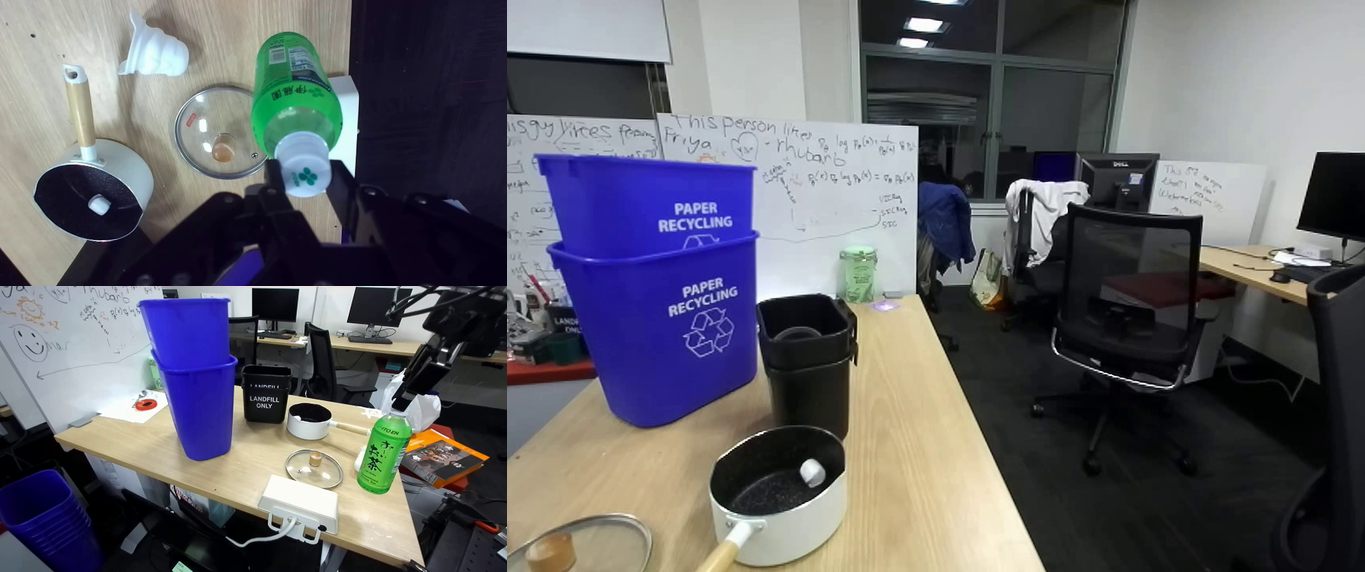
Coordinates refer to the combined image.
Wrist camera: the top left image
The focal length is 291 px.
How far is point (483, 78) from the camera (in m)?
1.25
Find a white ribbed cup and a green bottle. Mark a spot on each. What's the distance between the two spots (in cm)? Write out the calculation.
White ribbed cup: at (162, 51), depth ~ 37.2 cm
Green bottle: at (294, 75), depth ~ 19.1 cm
Offset across the image ~ 16.1 cm
Depth offset = 37.2 - 19.1 = 18.1 cm
Distance = sqrt(offset across the image**2 + depth offset**2) = sqrt(16.1**2 + 18.1**2) = 24.2 cm
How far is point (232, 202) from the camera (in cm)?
11.7
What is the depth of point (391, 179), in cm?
151.5
